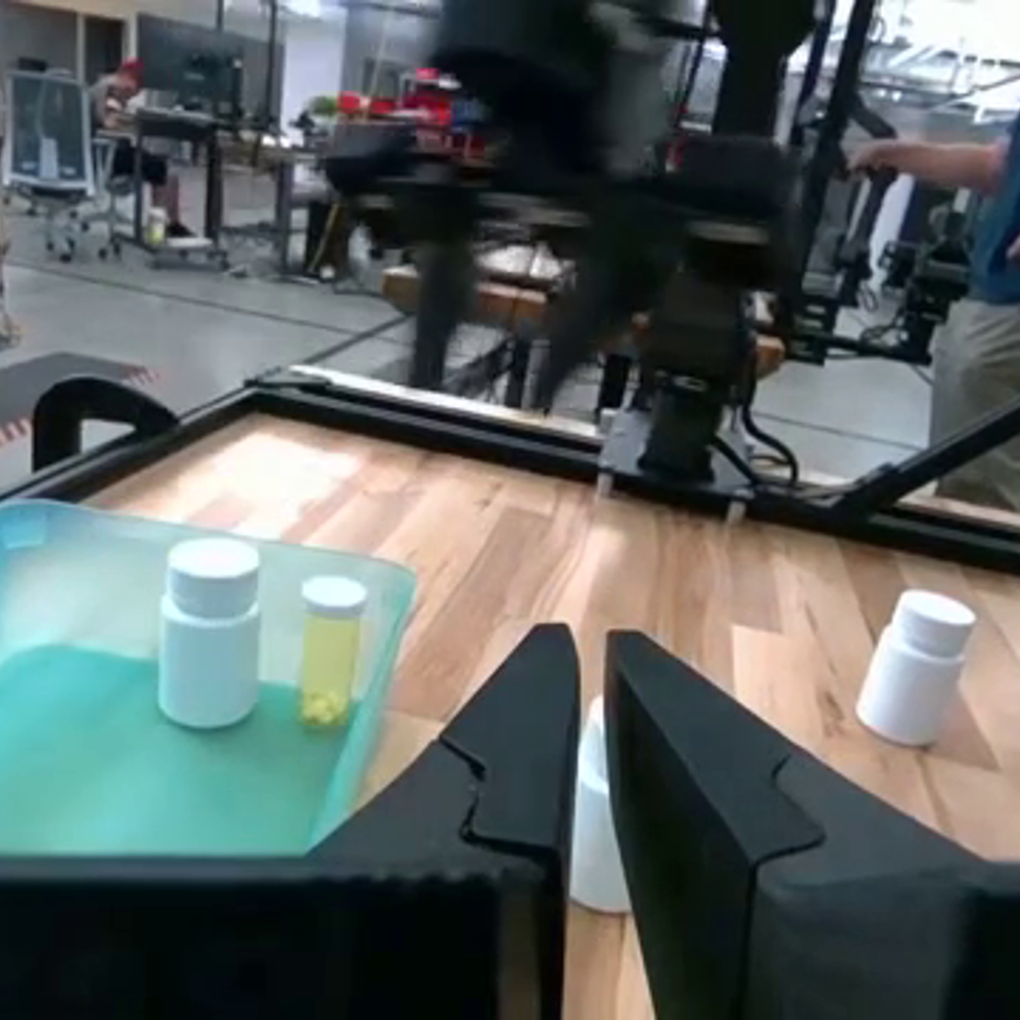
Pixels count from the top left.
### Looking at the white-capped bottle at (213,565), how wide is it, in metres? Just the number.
0.038

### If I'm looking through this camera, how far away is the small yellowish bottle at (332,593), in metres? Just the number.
0.382

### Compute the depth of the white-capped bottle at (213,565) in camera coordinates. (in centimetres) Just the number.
36.9

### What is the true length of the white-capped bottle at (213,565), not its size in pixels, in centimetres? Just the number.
7.9

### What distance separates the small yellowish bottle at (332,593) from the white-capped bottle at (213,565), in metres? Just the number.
0.049

